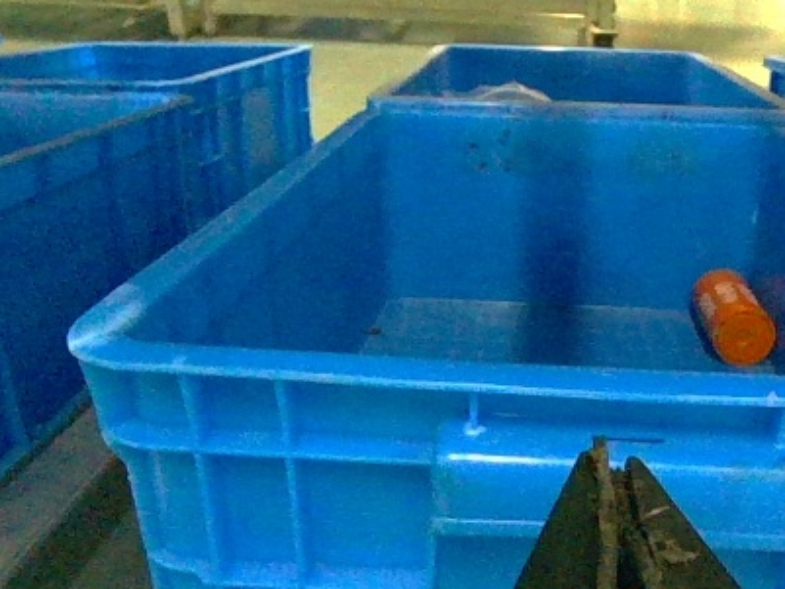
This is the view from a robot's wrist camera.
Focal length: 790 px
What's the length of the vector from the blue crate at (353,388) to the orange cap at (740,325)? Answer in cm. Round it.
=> Approx. 40 cm
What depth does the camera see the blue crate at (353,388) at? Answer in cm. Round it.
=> Approx. 21 cm
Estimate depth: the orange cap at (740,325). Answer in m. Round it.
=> Approx. 0.55 m
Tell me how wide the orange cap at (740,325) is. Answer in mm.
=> Approx. 38 mm
